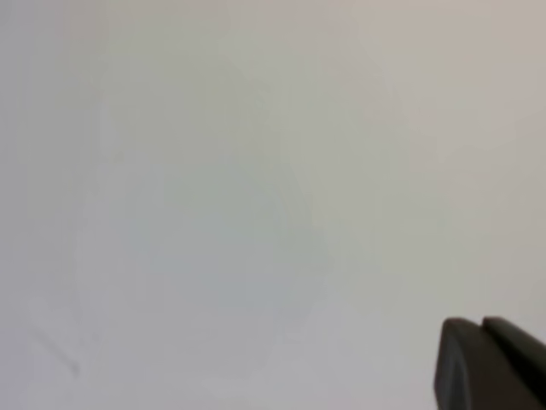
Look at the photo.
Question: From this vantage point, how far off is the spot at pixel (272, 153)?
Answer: Around 526 mm.

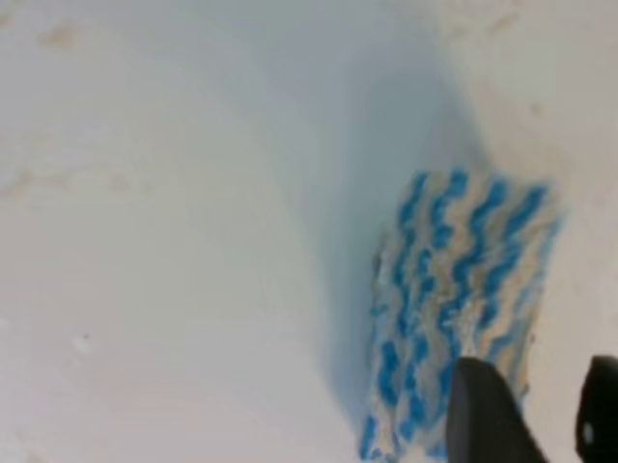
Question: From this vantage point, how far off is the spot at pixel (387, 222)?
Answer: Around 269 mm.

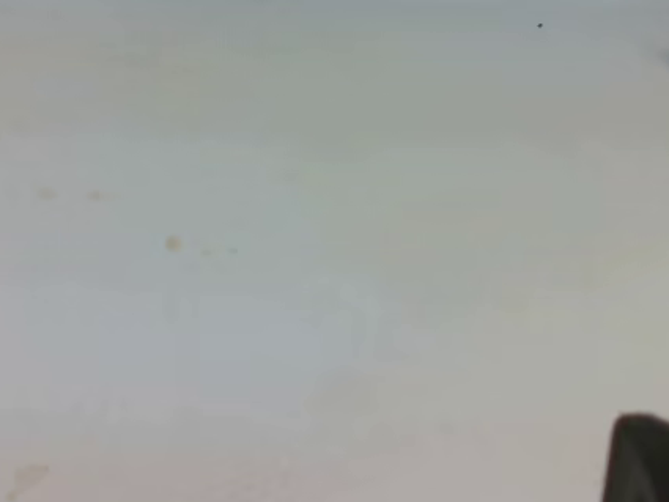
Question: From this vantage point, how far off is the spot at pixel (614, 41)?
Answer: Around 544 mm.

